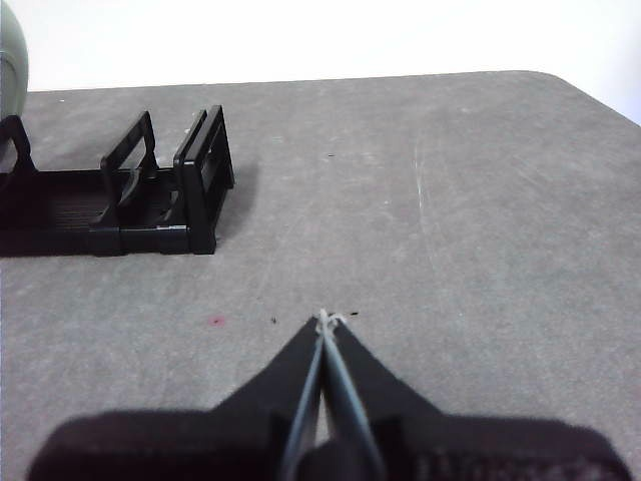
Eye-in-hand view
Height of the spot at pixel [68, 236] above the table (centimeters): 1.6
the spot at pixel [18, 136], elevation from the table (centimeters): 6.0
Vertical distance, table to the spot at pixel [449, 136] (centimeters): 0.0
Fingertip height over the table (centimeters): 11.1
